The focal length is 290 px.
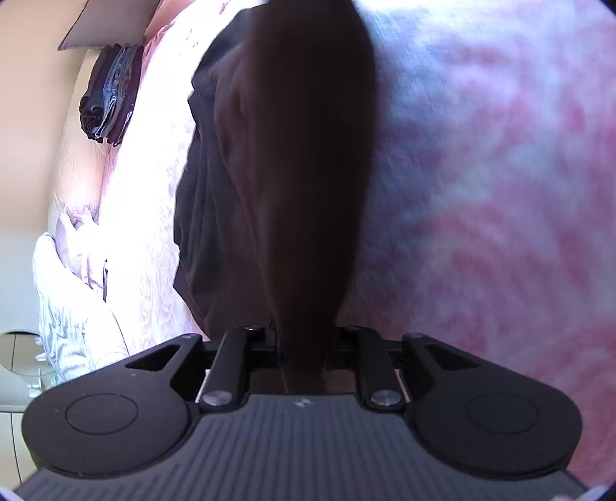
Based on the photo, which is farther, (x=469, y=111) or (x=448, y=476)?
(x=469, y=111)

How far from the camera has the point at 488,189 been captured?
9.2cm

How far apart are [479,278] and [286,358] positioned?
7.9 cm

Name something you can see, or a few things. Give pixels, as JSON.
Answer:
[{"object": "garment", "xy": [292, 174]}]

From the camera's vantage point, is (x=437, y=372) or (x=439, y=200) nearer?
(x=437, y=372)

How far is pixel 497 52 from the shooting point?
7.9 cm

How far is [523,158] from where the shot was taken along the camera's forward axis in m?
0.080

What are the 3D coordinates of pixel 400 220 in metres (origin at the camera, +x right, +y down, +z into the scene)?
(0.040, -0.012, 0.120)

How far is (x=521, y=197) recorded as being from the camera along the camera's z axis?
8.2 centimetres

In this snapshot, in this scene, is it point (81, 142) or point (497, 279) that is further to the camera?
point (81, 142)

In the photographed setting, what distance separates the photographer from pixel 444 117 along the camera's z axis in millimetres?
103

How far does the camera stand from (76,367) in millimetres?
509

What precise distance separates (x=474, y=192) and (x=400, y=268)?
0.149 ft

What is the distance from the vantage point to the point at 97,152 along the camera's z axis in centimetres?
90.7

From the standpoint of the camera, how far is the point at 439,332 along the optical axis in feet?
0.348

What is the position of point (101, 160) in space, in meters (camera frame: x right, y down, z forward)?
(-0.849, -0.362, 0.928)

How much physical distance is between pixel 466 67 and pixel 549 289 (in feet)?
0.313

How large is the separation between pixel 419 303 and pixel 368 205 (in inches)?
2.00
